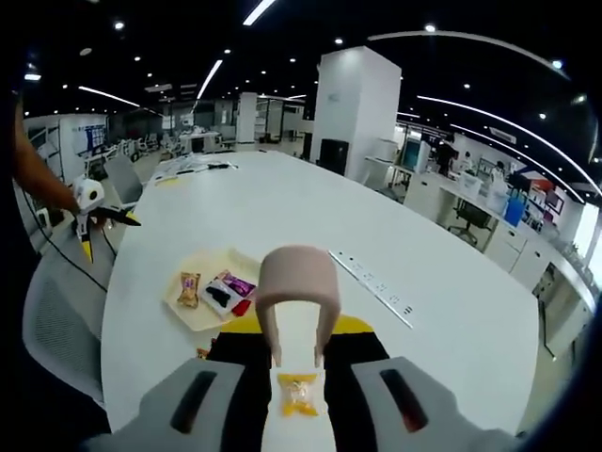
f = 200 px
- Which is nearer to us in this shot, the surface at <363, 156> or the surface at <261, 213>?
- The surface at <261, 213>
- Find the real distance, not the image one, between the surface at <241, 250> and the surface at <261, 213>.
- 0.2 m
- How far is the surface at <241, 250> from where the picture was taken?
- 0.5 m
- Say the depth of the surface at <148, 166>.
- 4.4 m
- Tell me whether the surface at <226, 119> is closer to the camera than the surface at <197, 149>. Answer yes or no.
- No
